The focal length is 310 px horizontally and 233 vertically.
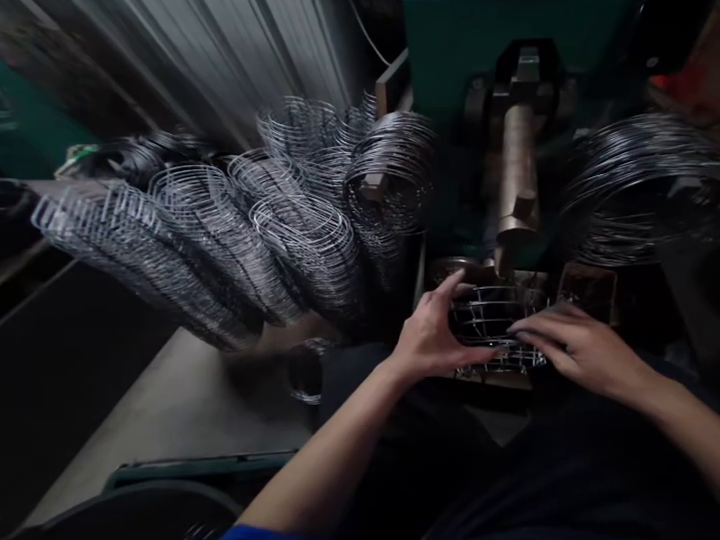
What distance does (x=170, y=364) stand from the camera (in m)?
1.256

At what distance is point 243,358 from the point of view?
46.84 inches

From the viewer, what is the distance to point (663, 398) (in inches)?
8.80

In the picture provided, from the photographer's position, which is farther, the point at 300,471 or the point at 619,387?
the point at 300,471

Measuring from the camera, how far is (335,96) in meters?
1.163

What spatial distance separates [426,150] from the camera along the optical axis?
47.2 centimetres

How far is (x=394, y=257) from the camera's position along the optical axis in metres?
0.906

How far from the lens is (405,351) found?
0.346m

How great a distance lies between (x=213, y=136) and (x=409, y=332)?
1.597 meters

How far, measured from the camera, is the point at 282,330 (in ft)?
3.973

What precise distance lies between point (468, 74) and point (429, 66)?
6.2 cm

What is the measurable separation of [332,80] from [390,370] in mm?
1279

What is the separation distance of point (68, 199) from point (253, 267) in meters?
0.361

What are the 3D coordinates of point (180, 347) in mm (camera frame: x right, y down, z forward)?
(-604, 353, 1266)

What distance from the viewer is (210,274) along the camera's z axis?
92.6cm

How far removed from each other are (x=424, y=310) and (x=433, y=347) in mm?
52

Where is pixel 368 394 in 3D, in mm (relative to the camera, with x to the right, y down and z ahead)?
(12, 166, 332)

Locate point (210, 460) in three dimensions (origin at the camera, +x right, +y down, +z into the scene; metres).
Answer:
(-0.273, 0.480, 0.702)

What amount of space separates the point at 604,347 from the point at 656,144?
354mm
